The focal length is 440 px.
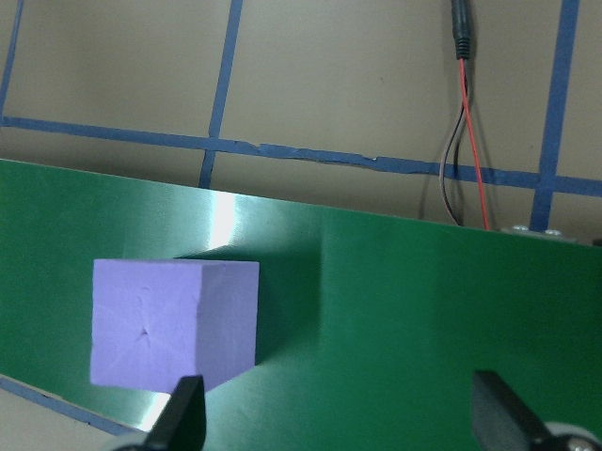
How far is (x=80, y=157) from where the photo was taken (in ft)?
1.27

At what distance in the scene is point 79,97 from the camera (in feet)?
1.28

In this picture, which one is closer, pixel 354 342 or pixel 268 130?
pixel 354 342

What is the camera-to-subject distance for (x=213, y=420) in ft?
0.81

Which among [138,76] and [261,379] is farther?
[138,76]

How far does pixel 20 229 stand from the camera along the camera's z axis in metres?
0.29

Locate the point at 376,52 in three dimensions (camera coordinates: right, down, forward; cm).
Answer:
(5.1, -12.2, 30.7)

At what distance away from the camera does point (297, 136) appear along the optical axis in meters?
0.32

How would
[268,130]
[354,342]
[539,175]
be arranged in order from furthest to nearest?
[268,130], [539,175], [354,342]

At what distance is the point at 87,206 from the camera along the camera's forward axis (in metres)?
0.28

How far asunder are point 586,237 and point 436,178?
9.3 centimetres

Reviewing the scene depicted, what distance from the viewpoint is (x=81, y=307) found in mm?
279

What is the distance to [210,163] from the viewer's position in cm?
34.3

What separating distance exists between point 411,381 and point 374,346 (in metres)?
0.02

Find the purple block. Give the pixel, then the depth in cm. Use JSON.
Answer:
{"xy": [174, 324], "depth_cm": 19.8}

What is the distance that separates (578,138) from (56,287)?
341mm

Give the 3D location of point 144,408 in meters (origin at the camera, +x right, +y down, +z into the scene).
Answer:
(-0.096, 0.110, 0.260)

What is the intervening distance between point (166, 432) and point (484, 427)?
9.5 centimetres
